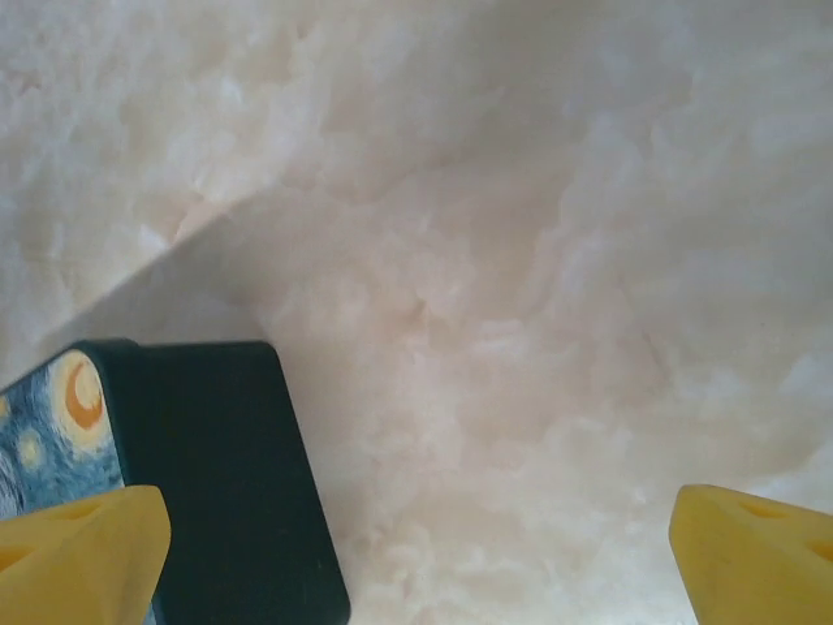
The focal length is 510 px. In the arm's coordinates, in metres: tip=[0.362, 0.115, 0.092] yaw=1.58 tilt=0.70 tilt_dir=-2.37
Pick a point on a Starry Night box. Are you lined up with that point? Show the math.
Starry Night box: at (195, 422)
Spot straight below the gripper: (546, 435)
Error right in the image ~ -0.103 m
Error up in the image ~ 0.003 m
Image right, in the arm's axes = (cos(yaw), sin(yaw)) = (cos(1.58), sin(1.58)) = (-0.009, 1.000)
Image up, in the arm's axes = (-sin(yaw), cos(yaw)) = (-1.000, -0.009)
Move = error right * image right + error up * image up = -0.103 * (-0.009, 1.000) + 0.003 * (-1.000, -0.009) = (-0.002, -0.103) m
Target = tip + move = (0.362, 0.115) + (-0.002, -0.103) = (0.360, 0.012) m
Length of the move = sqrt((-0.002)**2 + (-0.103)**2) = 0.103 m
Lined up (within 0.02 m)? 0.103 >= 0.02, so no
